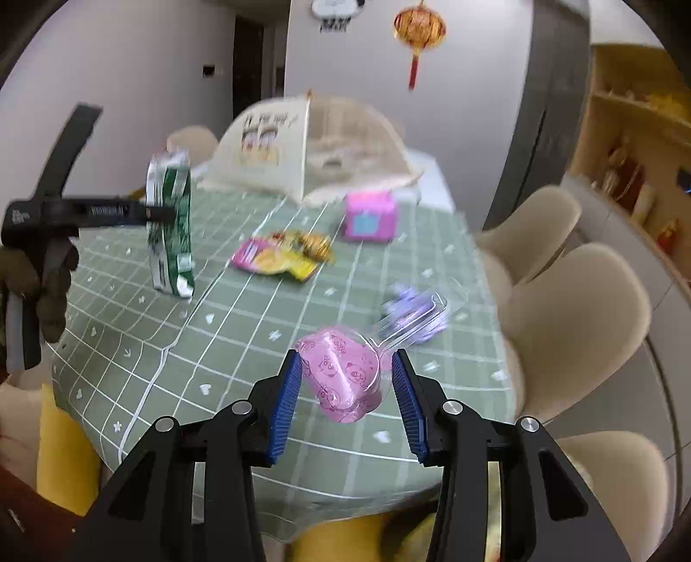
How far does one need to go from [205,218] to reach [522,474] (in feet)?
2.085

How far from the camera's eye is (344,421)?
0.410ft

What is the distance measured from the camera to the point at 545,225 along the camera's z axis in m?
0.798

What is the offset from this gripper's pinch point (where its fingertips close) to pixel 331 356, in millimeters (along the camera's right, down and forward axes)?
(-8, -6, -8)

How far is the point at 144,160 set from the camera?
1.694 metres

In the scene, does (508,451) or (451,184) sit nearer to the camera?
(508,451)

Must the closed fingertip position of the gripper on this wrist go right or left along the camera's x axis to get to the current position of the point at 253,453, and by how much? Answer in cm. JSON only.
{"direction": "left", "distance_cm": 2.7}

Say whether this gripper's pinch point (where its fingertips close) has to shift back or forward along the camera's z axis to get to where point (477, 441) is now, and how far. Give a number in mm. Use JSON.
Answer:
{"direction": "back", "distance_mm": 71}

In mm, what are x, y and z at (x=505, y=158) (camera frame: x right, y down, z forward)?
(1240, -1029, 1627)

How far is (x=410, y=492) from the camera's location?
20.3 cm

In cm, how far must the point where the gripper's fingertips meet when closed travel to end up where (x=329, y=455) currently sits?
15.8

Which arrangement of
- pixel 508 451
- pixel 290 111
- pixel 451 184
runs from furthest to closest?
1. pixel 451 184
2. pixel 290 111
3. pixel 508 451

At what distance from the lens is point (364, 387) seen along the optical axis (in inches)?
4.50

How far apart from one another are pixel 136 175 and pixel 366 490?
2.694 metres

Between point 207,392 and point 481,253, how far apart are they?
3.974 feet

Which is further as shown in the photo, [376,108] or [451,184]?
[451,184]

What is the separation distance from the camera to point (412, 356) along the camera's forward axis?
12.63 inches

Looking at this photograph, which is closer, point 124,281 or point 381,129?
point 124,281

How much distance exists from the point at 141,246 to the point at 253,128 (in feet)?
1.388

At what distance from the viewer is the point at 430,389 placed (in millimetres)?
87

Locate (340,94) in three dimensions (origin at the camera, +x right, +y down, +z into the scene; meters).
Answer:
(-0.043, -1.487, 1.636)

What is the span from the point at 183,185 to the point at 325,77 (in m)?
2.018

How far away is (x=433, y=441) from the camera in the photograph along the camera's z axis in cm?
6.4

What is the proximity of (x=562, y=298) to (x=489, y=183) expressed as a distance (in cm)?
161.1

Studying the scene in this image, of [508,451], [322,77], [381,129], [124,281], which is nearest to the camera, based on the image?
[508,451]

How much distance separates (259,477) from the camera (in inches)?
7.80

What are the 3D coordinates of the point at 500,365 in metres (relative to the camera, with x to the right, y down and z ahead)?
(0.213, 0.104, 0.315)
